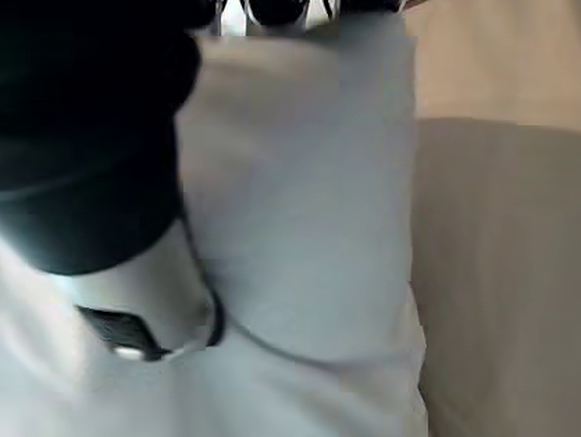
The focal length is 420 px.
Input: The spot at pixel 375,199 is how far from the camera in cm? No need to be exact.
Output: 10 cm.
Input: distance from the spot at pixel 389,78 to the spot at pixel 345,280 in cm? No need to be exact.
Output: 5 cm.
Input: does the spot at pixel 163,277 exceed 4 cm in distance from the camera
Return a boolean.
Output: True
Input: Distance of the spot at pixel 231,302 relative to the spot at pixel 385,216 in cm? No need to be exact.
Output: 4 cm.
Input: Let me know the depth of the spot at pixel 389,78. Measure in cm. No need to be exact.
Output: 10 cm.
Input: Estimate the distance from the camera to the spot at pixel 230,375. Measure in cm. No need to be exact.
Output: 10 cm.
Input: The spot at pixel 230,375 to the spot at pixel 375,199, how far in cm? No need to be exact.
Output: 5 cm.
